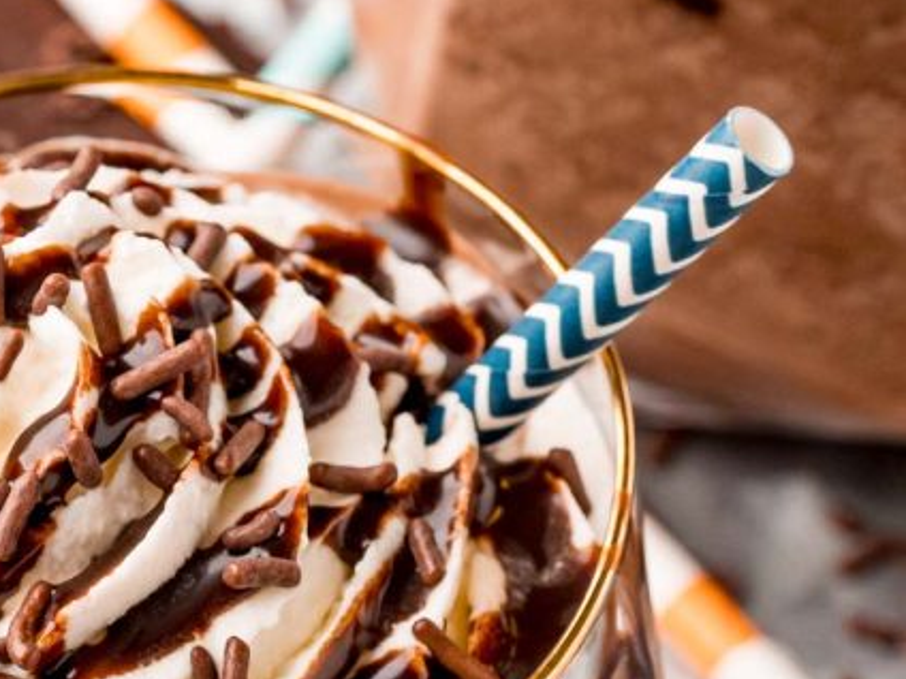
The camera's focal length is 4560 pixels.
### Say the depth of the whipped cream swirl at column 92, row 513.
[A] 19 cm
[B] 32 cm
B

